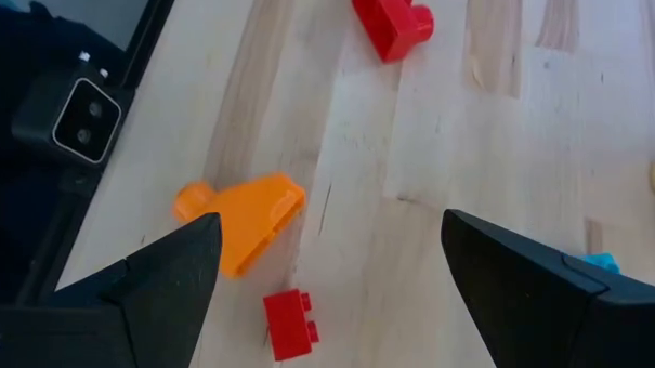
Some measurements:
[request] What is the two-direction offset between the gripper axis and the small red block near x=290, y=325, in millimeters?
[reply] left: 19 millimeters, down: 81 millimeters
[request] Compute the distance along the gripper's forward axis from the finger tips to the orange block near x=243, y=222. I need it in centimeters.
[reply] 7.8 centimeters
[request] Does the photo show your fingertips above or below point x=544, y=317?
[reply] above
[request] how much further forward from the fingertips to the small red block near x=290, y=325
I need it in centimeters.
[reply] 4.6 centimeters
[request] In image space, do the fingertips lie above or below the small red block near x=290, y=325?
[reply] above
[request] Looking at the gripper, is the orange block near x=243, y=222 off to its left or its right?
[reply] left
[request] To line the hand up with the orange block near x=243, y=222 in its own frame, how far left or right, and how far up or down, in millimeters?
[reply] left: 46 millimeters, down: 40 millimeters
